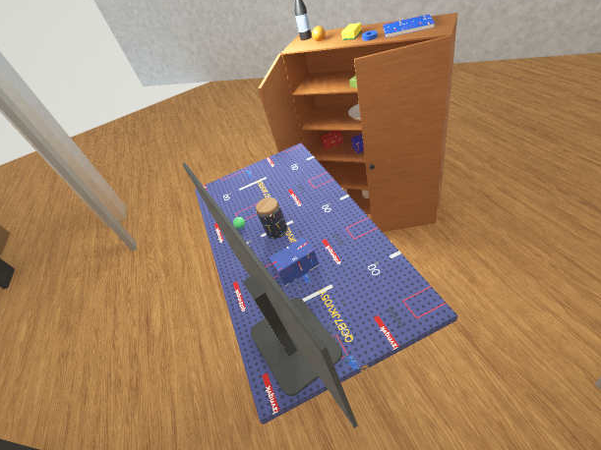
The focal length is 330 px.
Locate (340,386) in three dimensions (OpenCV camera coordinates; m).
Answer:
(0.054, 0.219, 0.448)

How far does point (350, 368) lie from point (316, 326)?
0.14 meters

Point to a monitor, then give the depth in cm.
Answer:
(277, 359), 82.3 cm

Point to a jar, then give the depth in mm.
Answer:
(271,217), 1053 mm

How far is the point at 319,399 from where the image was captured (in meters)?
1.52

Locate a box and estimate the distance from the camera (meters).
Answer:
(294, 261), 0.942 meters

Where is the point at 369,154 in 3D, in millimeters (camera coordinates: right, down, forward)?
(355, -365, 1701)

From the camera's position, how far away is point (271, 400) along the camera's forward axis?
0.77 m

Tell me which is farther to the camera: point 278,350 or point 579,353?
point 579,353

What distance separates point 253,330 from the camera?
0.89m

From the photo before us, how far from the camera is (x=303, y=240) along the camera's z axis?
0.99 m

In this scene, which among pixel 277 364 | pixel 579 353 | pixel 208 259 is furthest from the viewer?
pixel 208 259

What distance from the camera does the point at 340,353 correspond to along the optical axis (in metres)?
0.80

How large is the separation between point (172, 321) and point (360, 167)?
5.178 ft

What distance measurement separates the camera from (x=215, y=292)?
2.09m

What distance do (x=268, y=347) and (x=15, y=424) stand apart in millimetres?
1896

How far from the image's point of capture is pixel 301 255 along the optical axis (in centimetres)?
95.1

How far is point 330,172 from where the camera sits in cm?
230.8

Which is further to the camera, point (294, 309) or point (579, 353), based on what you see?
point (579, 353)

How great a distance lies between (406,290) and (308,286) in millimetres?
273
